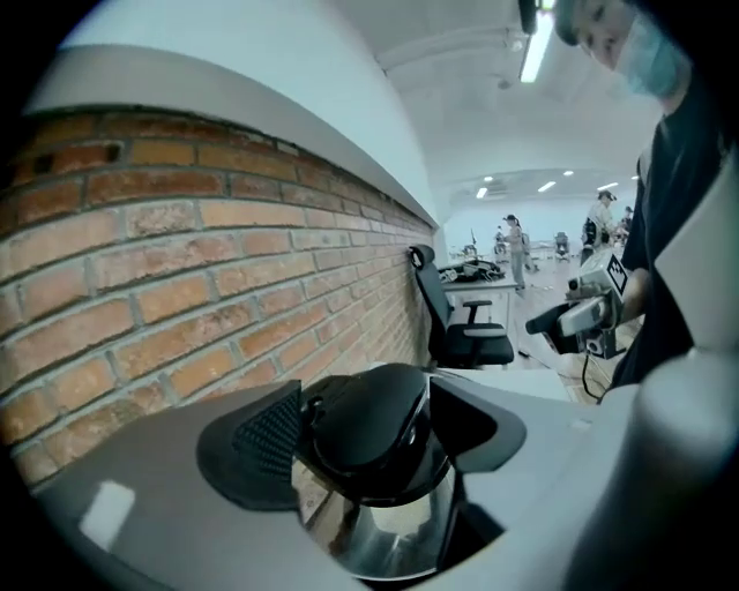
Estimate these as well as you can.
### Estimate the camera's range to the surface at (398, 293). I need it in metres.
0.948 m

### From the surface at (353, 249), how far is the surface at (262, 245)? I need it in metres.
0.329 m

### Need to know the nearer one: the surface at (363, 140) or the surface at (524, 218).
the surface at (363, 140)

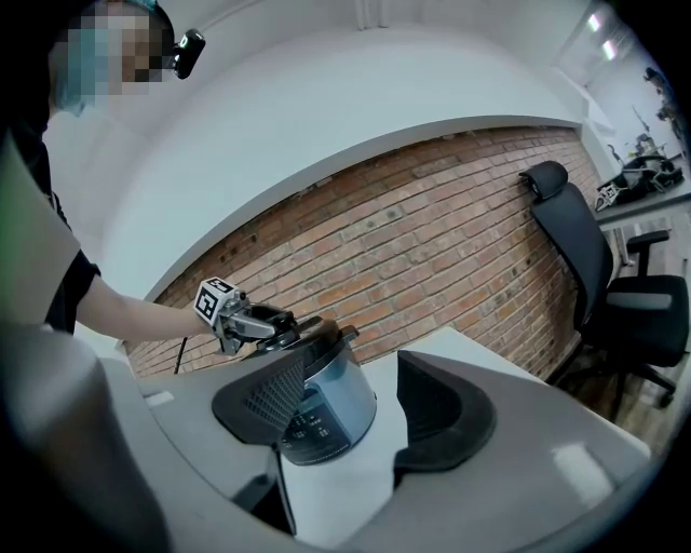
### Estimate the camera's range to the rice cooker @ (329, 405). I need it in metres.
0.201 m

### From the rice cooker @ (329, 405), how far is the surface at (454, 340)? I need it in metres.
0.401 m

### Need to know the nearer one: the surface at (454, 340) or the surface at (437, 179).
the surface at (454, 340)

